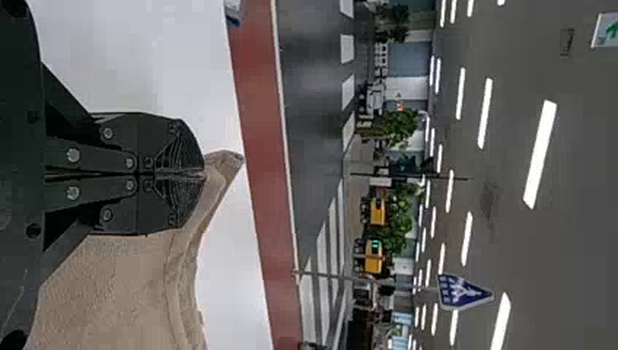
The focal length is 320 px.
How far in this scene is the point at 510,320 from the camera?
4.204 meters

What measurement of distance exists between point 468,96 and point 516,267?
4348 millimetres

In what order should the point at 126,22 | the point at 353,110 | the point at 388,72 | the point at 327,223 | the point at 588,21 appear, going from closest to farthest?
the point at 126,22 < the point at 588,21 < the point at 327,223 < the point at 353,110 < the point at 388,72

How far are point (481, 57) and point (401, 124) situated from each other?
3.175 m

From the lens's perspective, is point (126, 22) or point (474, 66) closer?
point (126, 22)

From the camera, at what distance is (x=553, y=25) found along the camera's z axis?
11.314 feet

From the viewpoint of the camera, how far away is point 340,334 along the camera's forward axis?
7.229 metres

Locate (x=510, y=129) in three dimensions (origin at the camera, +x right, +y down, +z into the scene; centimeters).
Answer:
(292.0, -64.5, 453.1)

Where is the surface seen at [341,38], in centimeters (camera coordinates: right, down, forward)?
(64.2, -265.4, 618.5)

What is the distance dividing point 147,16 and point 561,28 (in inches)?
169.16

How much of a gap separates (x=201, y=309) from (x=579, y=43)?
3.940 m

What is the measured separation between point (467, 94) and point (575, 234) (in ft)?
16.883

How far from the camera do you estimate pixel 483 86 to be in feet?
19.897

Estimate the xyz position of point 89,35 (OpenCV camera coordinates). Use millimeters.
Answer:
(-169, -106, 240)

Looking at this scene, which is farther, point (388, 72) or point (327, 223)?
point (388, 72)

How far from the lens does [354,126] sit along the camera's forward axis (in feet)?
28.586

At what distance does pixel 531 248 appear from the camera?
3.737 metres

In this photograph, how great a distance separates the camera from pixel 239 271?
497mm

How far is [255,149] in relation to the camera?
254.2 centimetres

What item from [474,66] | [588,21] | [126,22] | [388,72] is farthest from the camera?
[388,72]

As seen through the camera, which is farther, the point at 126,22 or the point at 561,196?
the point at 561,196

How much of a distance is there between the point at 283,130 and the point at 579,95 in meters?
2.797

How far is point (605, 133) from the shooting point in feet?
8.266
